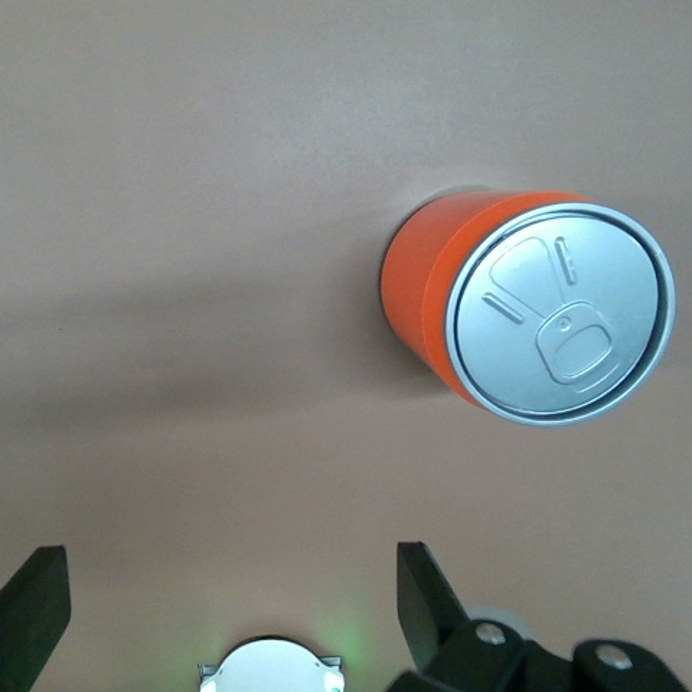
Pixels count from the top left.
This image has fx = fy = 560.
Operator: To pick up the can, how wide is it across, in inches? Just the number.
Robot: 6
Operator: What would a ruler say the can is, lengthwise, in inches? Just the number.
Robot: 10
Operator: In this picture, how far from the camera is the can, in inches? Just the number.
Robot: 16
